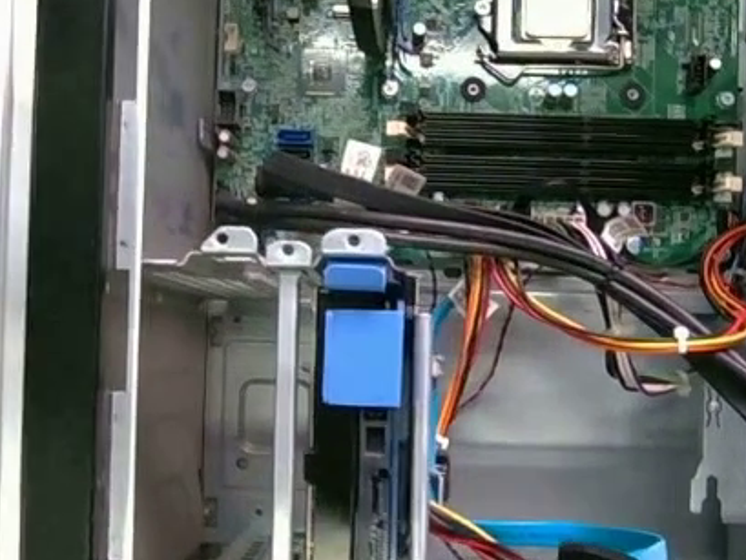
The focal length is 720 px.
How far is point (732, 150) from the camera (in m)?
0.330
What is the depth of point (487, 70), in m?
0.338
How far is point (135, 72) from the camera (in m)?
0.189
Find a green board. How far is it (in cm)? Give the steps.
Pixel: (294, 55)
Endpoints: (225, 47), (737, 47)
Apparent size = 737 - 225 = 512 px
True size ≈ 24.2 cm
Depth = focal length · true size / apparent size = 720 · 24.2 / 512 = 34.0 cm
